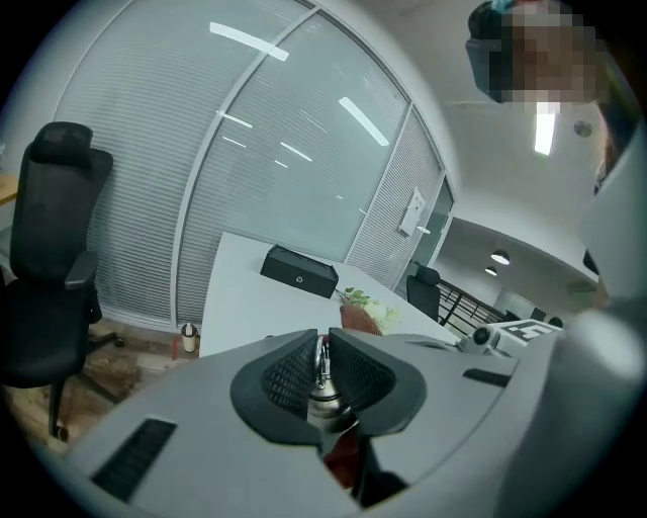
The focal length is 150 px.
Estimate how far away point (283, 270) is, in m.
0.458
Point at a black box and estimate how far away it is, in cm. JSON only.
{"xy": [284, 265], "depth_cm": 45.5}
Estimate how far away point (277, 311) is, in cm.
33.3
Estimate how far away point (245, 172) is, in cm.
64.7
